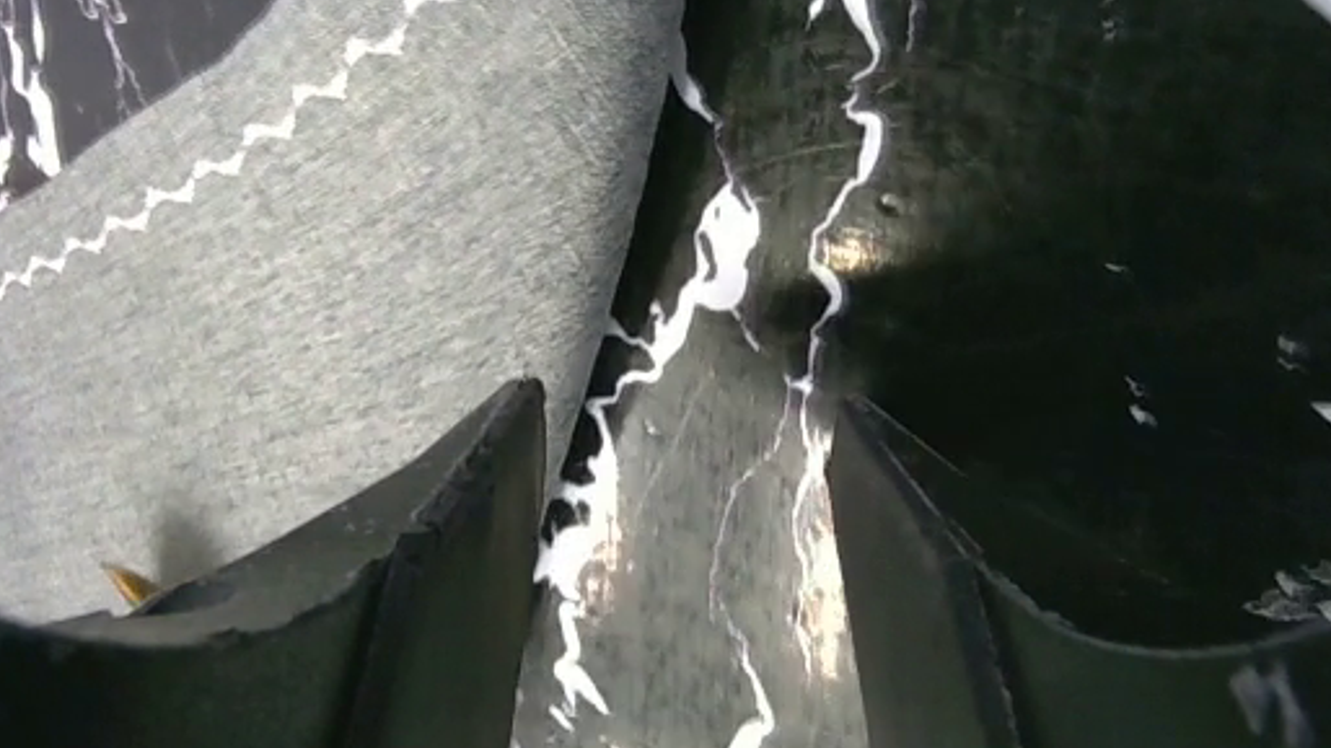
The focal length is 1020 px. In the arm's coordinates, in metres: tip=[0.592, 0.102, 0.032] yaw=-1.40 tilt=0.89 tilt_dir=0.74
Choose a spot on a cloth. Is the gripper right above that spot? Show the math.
Cloth: pixel (371, 223)
Where the gripper would land: (737, 386)
Offset right in the picture ≈ -0.083 m
Offset up in the picture ≈ 0.023 m
Picture right, in the arm's axes = (cos(yaw), sin(yaw)) = (cos(-1.40), sin(-1.40)) = (0.170, -0.985)
Picture up, in the arm's axes = (-sin(yaw), cos(yaw)) = (0.985, 0.170)
Move = offset right · picture right + offset up · picture up = -0.083 · (0.170, -0.985) + 0.023 · (0.985, 0.170) = (0.009, 0.086) m
Goal = tip + move = (0.592, 0.102) + (0.009, 0.086) = (0.601, 0.188) m
Distance to move = √(0.009² + 0.086²) = 0.086 m
Lined up (within 0.02 m)? 0.086 ≥ 0.02, so no
